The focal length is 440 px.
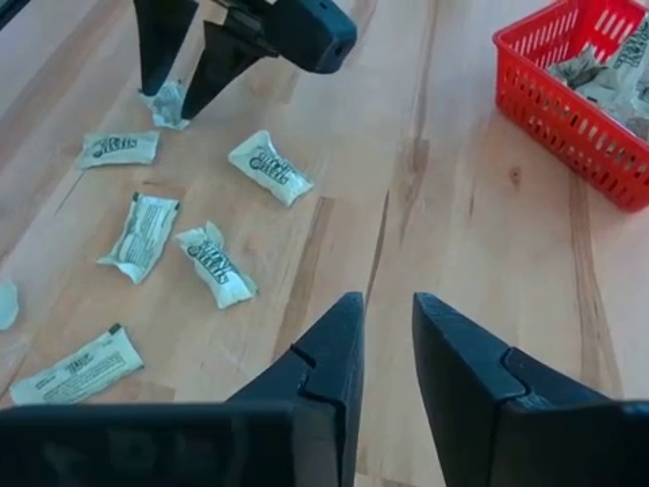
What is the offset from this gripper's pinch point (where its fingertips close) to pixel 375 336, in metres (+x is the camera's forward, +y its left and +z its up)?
(0.133, -0.010, -0.033)

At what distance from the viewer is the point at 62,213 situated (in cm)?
29.5

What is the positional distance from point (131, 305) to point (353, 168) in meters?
0.162

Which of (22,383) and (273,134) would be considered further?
(273,134)

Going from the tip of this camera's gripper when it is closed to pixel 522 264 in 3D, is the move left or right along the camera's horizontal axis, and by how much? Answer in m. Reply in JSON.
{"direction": "right", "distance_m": 0.101}

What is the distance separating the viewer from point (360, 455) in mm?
211

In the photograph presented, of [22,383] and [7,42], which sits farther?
[7,42]

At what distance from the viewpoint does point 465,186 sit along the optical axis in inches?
11.37

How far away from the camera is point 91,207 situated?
0.296 metres

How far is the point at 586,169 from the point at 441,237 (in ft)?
0.358

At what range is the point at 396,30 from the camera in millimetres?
375

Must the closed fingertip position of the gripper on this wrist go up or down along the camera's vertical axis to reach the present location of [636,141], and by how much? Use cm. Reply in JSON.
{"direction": "up", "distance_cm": 7.4}

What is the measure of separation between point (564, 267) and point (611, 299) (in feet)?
0.101

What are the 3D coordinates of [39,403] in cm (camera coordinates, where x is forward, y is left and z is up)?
(23.1, 14.3, -8.1)

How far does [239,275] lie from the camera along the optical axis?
260mm

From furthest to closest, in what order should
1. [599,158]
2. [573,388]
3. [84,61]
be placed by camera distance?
[84,61] → [599,158] → [573,388]

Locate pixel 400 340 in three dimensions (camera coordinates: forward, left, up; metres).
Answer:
(0.239, -0.042, -0.053)

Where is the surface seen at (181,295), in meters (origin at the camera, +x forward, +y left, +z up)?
(0.261, 0.082, -0.030)

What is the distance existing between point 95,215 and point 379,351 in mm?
200

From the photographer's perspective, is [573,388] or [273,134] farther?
[273,134]

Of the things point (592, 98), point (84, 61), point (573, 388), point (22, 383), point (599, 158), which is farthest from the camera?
point (84, 61)

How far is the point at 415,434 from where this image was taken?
214mm

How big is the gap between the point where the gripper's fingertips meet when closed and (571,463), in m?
0.068

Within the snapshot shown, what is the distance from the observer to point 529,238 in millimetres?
265

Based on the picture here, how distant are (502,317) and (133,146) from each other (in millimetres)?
262

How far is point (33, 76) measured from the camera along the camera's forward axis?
367 mm

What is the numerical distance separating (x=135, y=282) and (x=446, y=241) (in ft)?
0.611
